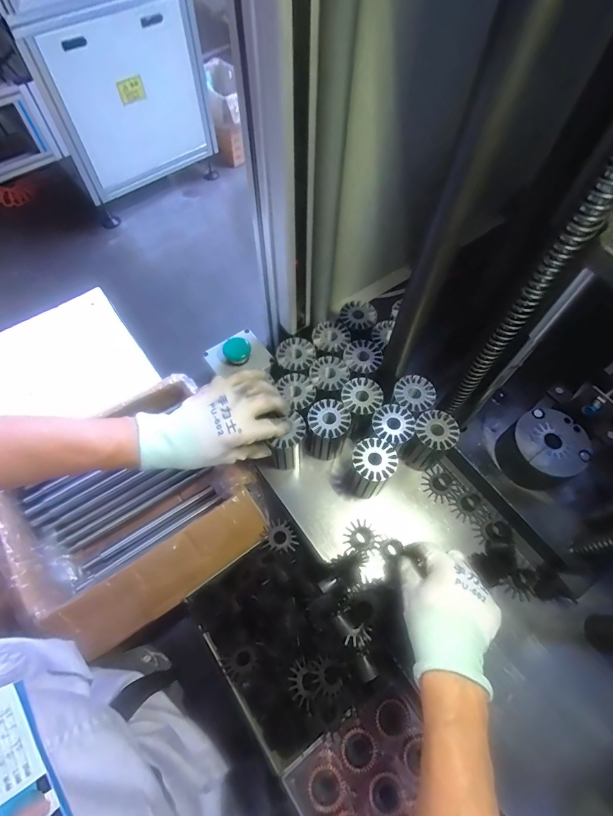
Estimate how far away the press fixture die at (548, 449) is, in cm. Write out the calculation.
Edges: (510, 480), (577, 422)
True size ≈ 11.0 cm
Size in pixels = sqrt((577 - 510)^2 + (480 - 422)^2) = 89 px
Focal length ≈ 400 px
Distance = focal length * true size / size in pixels = 400 * 11.0 / 89 = 49.4 cm
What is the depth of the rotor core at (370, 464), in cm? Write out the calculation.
Edges: (381, 439), (360, 499)
True size ≈ 7.9 cm
Size in pixels = sqrt((381 - 360)^2 + (499 - 439)^2) = 64 px
Distance = focal length * true size / size in pixels = 400 * 7.9 / 64 = 49.4 cm
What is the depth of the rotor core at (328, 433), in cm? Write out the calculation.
Edges: (328, 398), (328, 460)
True size ≈ 8.2 cm
Size in pixels = 460 - 398 = 62 px
Distance = focal length * true size / size in pixels = 400 * 8.2 / 62 = 52.9 cm
